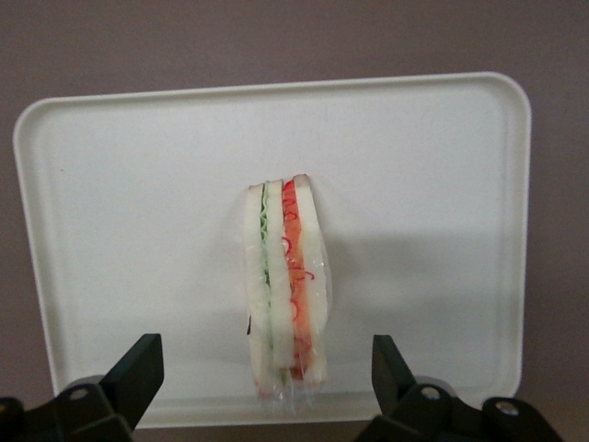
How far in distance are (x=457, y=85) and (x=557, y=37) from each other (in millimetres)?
75

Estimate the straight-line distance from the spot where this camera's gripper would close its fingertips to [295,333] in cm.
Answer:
6.0

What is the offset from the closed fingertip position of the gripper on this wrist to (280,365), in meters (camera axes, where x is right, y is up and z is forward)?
(0.002, -0.034, 0.059)

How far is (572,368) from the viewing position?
0.934 ft

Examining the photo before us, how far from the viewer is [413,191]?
0.267 m

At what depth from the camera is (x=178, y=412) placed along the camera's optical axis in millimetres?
296

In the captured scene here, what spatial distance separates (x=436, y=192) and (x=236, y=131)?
6.16 inches

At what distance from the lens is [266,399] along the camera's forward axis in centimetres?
23.5

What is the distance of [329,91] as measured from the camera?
0.259m

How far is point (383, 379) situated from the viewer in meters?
0.128

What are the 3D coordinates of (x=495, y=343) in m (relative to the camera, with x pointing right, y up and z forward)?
(0.158, -0.094, 0.283)

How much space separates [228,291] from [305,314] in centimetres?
8.4

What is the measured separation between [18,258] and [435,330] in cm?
33.6

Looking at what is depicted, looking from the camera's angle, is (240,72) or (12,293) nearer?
(240,72)

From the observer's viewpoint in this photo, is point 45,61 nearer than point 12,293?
Yes

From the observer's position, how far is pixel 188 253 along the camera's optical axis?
27.7cm

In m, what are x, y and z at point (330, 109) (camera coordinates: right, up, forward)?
(0.025, 0.085, 0.260)

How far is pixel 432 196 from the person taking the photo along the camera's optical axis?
0.878ft

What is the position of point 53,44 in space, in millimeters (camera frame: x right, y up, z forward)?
(-178, 132, 259)

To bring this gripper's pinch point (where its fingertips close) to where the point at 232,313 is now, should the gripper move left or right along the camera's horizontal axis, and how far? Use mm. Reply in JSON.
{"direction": "left", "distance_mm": 39}

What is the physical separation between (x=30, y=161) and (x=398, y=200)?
27.9 centimetres

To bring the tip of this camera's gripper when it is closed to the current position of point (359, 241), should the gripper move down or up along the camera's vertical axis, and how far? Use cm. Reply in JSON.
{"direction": "up", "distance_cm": 4.0}

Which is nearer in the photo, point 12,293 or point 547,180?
point 547,180

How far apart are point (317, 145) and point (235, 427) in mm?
241

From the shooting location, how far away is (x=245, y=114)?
0.262 metres
